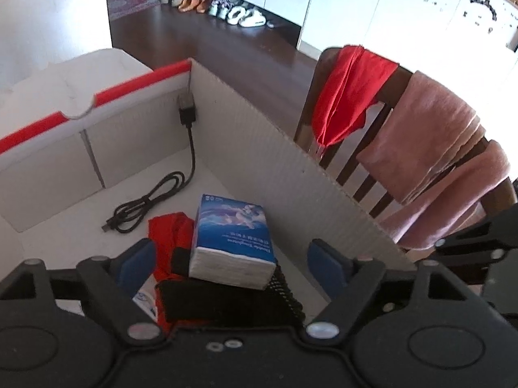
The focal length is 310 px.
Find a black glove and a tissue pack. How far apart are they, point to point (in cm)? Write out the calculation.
Black glove: at (215, 298), depth ≈ 17.8 cm
Tissue pack: at (233, 240), depth ≈ 18.9 cm
Difference in the image plane ≈ 3.7 cm
Depth difference = 18.9 - 17.8 = 1.1 cm
Straight-line distance = √(difference in the image plane² + depth difference²) = √(3.7² + 1.1²) = 3.9 cm
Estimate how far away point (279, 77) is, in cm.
169.6
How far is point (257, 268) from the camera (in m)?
0.18
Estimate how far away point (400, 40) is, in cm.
137.2
